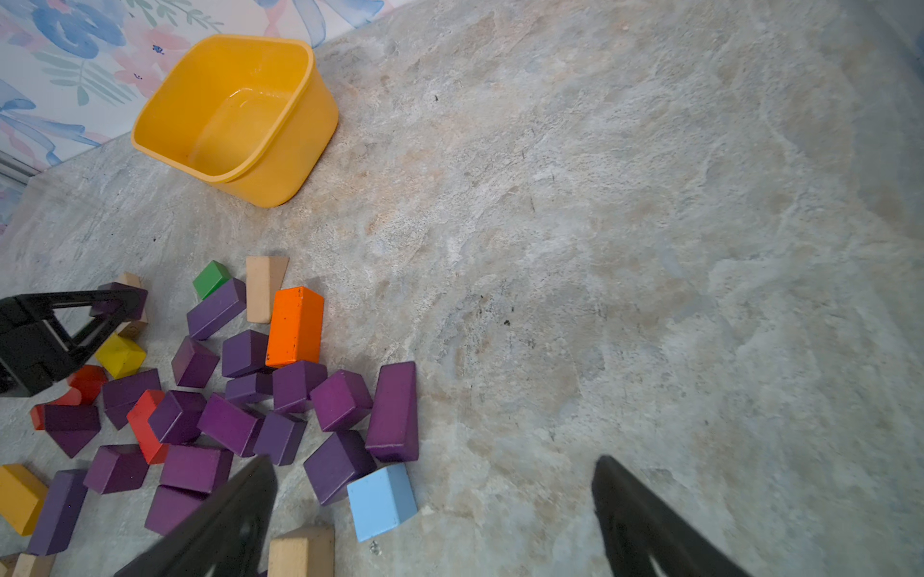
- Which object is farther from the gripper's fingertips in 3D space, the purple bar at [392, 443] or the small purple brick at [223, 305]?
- the small purple brick
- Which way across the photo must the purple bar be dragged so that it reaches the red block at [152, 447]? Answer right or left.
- left
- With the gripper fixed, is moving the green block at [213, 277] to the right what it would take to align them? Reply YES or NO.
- YES
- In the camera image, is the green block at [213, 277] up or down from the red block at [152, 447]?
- up
